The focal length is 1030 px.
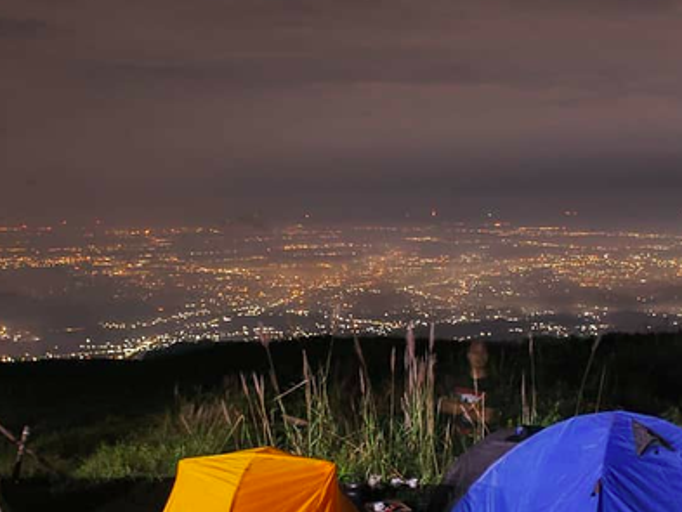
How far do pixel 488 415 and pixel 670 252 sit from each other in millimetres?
19489

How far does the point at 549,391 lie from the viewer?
16153 millimetres

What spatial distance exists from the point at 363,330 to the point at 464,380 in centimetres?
681

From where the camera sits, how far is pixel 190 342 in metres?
27.7

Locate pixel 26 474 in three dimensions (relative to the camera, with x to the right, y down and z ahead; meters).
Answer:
(-3.41, 2.38, 11.35)

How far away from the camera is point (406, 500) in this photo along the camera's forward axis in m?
9.62

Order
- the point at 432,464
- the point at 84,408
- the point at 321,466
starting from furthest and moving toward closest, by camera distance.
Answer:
the point at 84,408 > the point at 432,464 > the point at 321,466

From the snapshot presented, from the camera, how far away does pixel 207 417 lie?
12437 millimetres

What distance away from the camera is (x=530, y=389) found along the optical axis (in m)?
16.3

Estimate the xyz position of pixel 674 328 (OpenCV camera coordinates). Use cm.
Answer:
(775, 170, 2349)

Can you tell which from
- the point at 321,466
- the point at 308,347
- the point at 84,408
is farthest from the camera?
the point at 308,347

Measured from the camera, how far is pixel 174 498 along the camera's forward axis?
261 inches

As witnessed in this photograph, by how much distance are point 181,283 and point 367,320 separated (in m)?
10.5

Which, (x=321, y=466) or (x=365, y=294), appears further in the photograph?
(x=365, y=294)

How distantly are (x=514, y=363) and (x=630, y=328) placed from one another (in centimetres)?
256

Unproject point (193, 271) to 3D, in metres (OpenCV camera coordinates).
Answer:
(-3.28, 0.36, 23.15)

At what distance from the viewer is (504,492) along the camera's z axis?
281 inches

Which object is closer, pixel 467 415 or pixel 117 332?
pixel 467 415

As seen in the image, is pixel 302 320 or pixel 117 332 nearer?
pixel 302 320

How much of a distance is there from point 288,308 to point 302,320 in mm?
1487

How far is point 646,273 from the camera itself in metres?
23.3

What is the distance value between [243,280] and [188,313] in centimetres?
157

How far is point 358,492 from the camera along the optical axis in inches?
377
